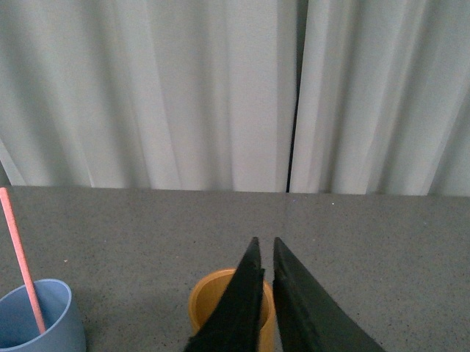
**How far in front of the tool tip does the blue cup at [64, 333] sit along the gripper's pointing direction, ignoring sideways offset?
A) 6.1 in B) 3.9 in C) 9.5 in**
B

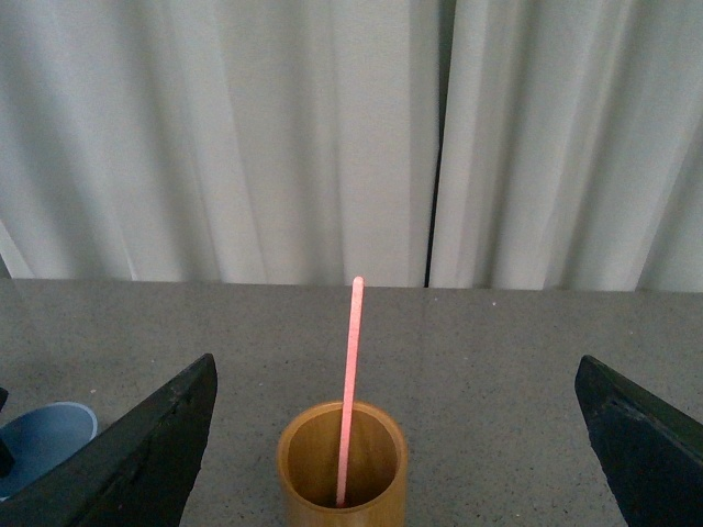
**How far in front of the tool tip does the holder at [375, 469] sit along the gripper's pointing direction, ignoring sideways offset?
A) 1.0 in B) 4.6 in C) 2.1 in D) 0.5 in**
B

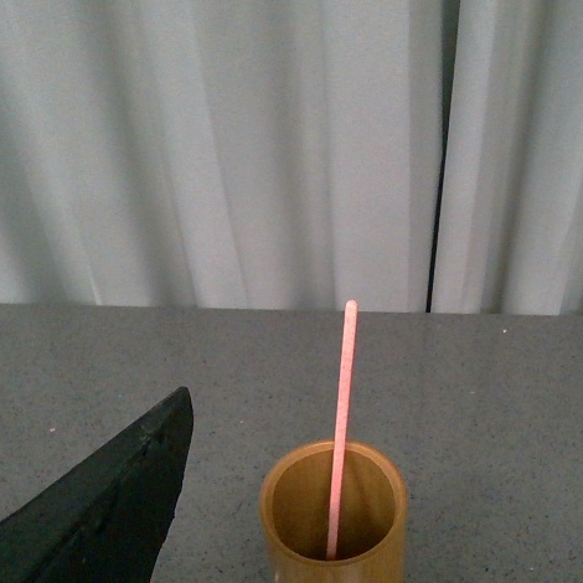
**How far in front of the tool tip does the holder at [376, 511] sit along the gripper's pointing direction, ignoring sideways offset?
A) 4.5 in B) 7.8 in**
A

